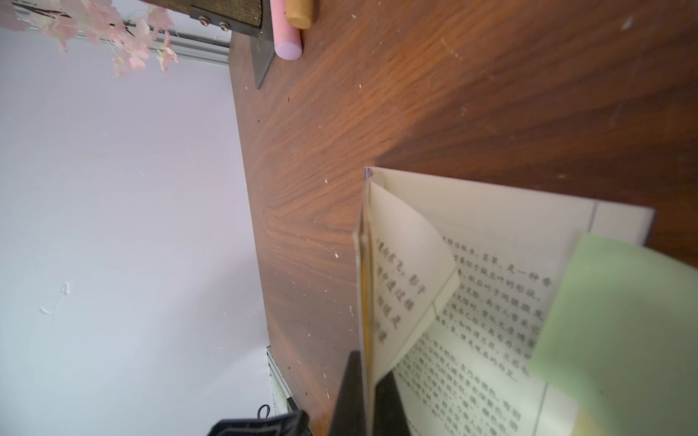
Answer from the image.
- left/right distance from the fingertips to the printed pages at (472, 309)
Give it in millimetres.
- right by 53 millimetres
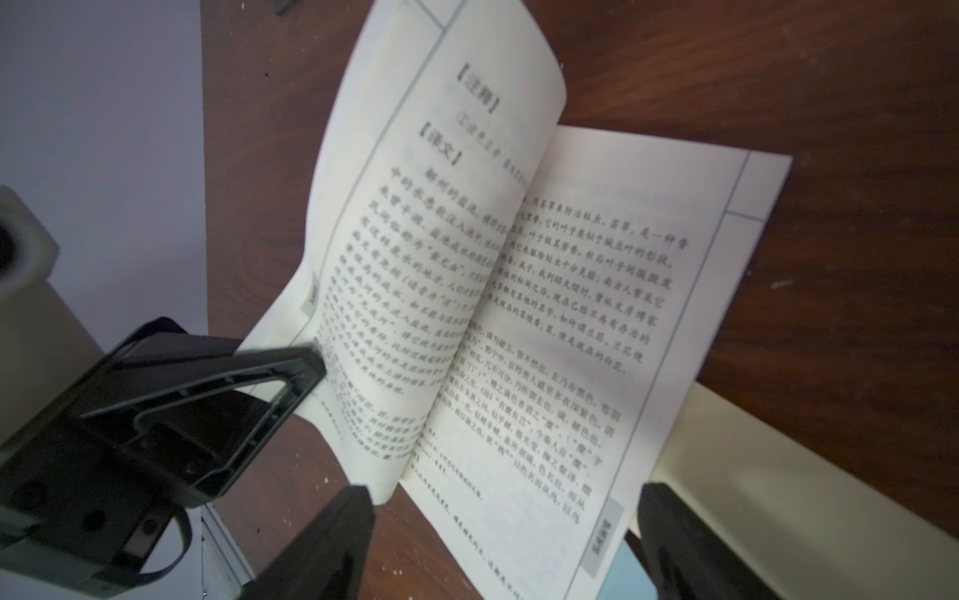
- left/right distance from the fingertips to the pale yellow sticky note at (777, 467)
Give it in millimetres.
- right by 83 millimetres
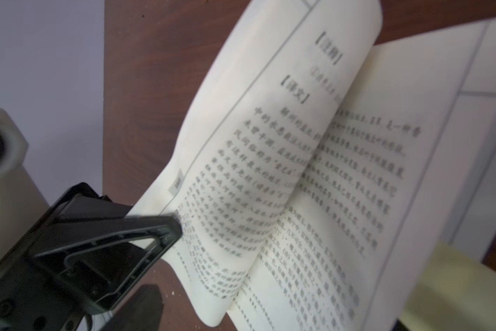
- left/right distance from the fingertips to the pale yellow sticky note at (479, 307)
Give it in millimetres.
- right by 88 millimetres
